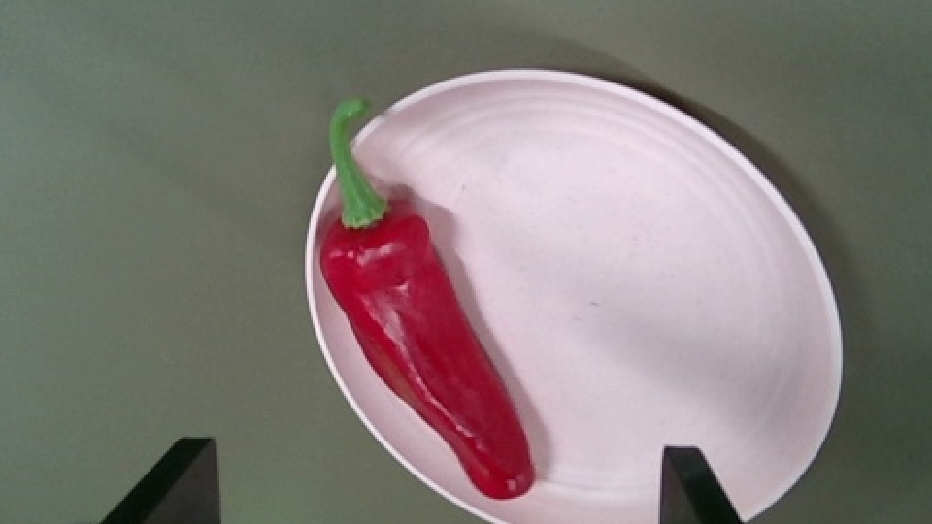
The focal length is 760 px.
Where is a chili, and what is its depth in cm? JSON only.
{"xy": [422, 327], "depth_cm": 27.9}
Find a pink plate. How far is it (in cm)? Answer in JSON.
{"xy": [676, 311], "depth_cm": 27.2}
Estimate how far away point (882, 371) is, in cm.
25.8
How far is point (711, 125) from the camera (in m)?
0.247
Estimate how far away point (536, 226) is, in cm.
28.0
